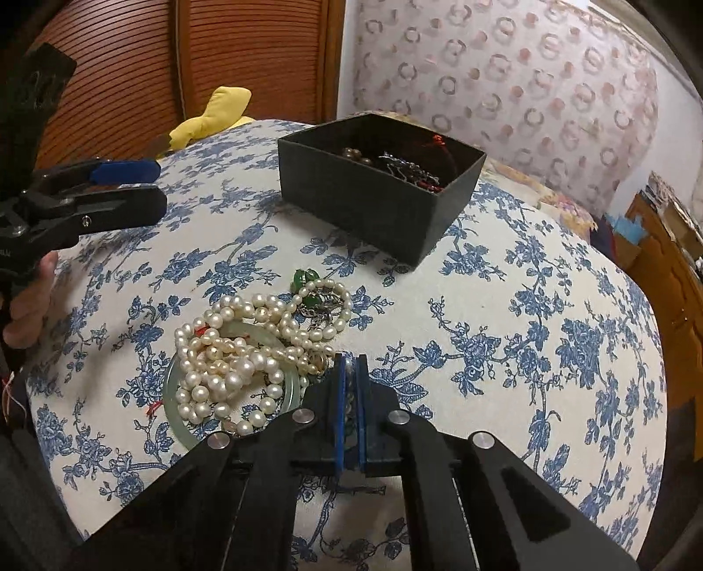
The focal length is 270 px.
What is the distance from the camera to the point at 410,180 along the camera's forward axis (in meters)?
0.236

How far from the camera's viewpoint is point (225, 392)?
0.104m

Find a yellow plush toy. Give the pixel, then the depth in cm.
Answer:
[207, 119], 47.4 cm

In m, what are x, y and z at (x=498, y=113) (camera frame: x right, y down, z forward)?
(1.026, -1.266, 1.352)

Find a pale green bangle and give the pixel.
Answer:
(176, 395)

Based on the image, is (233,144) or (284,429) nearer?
(284,429)

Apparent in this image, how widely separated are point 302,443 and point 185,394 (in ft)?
0.245

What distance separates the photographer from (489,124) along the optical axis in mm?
1446

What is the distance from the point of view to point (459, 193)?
0.562 feet

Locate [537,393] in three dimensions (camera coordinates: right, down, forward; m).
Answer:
(0.110, 0.057, 0.124)

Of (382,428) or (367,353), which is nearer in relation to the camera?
(382,428)

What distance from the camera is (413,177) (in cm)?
23.6

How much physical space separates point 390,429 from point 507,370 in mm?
97

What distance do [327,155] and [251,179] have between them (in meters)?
0.126

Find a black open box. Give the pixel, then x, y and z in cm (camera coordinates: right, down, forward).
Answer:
[374,185], at (1.4, -6.6, 15.0)

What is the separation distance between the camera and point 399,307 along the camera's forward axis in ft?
0.514

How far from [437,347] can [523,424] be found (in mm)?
68

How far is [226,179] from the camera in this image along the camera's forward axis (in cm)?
24.3

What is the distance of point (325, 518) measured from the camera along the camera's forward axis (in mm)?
86

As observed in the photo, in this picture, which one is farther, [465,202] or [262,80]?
[262,80]
